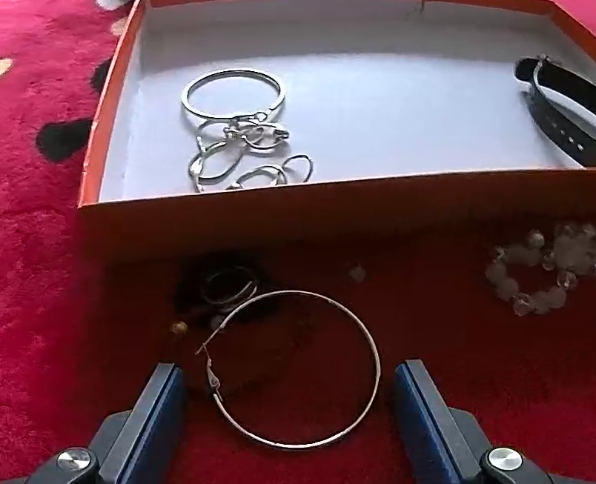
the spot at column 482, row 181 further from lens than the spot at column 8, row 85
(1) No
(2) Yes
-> 1
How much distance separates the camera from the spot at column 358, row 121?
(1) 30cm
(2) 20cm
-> 2
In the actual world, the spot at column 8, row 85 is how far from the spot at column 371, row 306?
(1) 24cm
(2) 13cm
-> 1
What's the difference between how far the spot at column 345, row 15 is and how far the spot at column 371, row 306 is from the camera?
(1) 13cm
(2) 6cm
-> 1
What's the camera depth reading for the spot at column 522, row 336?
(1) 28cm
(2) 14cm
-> 2
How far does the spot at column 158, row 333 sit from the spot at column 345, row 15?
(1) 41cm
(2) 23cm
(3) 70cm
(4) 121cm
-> 2
